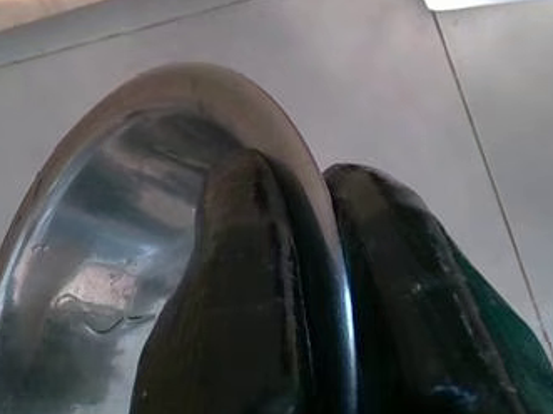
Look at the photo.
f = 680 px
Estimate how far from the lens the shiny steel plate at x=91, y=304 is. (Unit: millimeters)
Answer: The depth is 168 millimeters.
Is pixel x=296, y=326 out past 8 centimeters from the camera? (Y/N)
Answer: N.
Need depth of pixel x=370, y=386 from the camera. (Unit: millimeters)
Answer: 69 millimeters from the camera.
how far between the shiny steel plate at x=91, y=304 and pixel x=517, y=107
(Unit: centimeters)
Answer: Straight line: 68.8 centimeters.
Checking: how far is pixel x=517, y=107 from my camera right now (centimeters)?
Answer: About 76.3 centimeters from the camera.
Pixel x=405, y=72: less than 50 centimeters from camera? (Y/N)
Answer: N.
